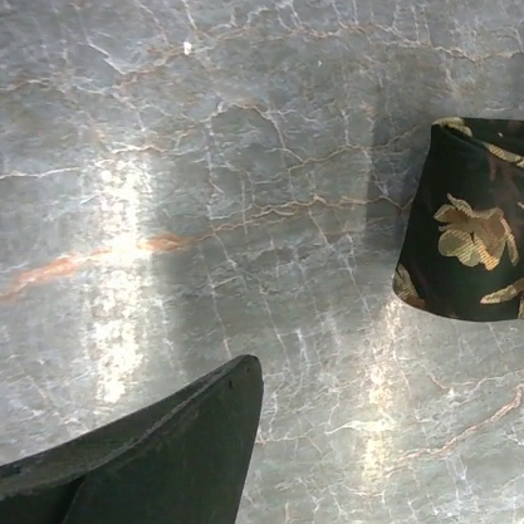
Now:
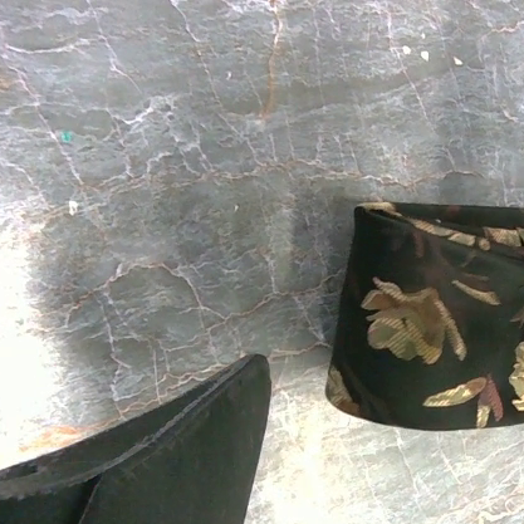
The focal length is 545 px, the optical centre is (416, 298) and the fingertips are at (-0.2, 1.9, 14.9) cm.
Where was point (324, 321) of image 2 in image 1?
[389, 177]
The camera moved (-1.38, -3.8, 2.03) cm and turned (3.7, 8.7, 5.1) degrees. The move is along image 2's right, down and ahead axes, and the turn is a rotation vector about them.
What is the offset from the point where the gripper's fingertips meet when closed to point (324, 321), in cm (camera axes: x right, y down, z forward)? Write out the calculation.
Same point in image 1: (389, 177)
Lens distortion: small
Corrected for the turn = (389, 177) rotated by (-3.7, -8.7, -5.1) degrees = (296, 218)
Parallax in y = 218 − 321 = -103 px
Pixels from centre = 218 − 298 = -80 px
Depth = (focal length × move down − pixels from centre × move ahead) ÷ parallax = (545 × (-3.8) − (-80) × 2.03) ÷ (-103) = (-2071 − (-162.4)) ÷ (-103) = -1908.6 ÷ (-103) = 18.5 cm
Right of the camera = (x − centre x) × depth ÷ focal length = (324 − 416) × 18.5 ÷ 545 = -3.1 cm
Down from the camera = (y − centre y) × depth ÷ focal length = (321 − 298) × 18.5 ÷ 545 = 0.8 cm
From the fingertips = (right, down, depth) − fingertips = (-3.1, 0.8, 18.5) − (-0.2, 1.9, 14.9) = (-2.9, -1.1, 3.6) cm
If I closed now, would that point be between the fingertips? no
